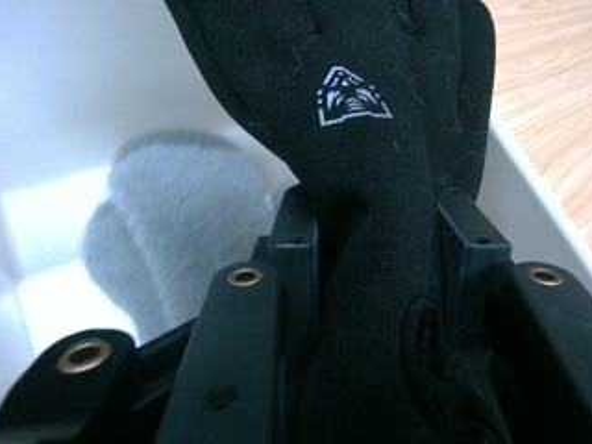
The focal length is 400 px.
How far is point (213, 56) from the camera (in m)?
0.10
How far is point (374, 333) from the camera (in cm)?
8.1
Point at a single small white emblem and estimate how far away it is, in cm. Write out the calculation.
Location: (350, 98)
Edge pixels: (316, 98), (375, 90)
Size in pixels = sqrt((375 - 316)^2 + (98 - 90)^2) = 60 px
Real size ≈ 1.4 cm
Depth = focal length * real size / size in pixels = 400 * 1.4 / 60 = 9.3 cm
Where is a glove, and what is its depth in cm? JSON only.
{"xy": [369, 185], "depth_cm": 8.9}
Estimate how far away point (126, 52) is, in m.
0.20
